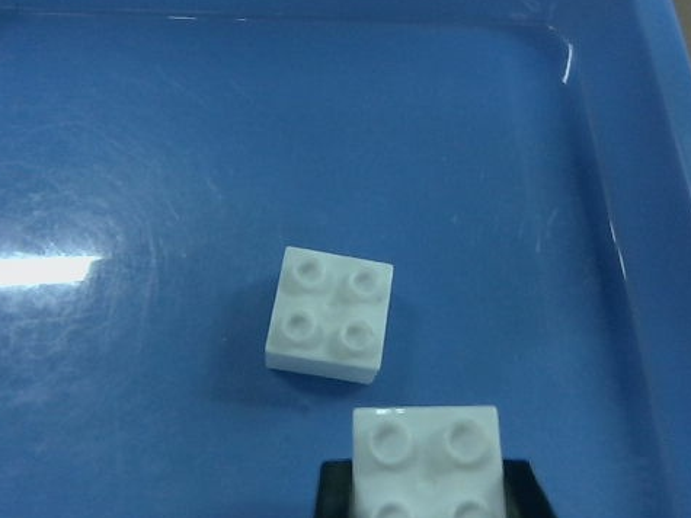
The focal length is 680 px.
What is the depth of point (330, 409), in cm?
20.0
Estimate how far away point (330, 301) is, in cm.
19.3
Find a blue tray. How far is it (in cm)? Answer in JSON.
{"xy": [157, 98], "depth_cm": 23.4}
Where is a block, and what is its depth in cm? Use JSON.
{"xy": [428, 485], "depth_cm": 14.3}
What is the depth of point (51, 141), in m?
0.222
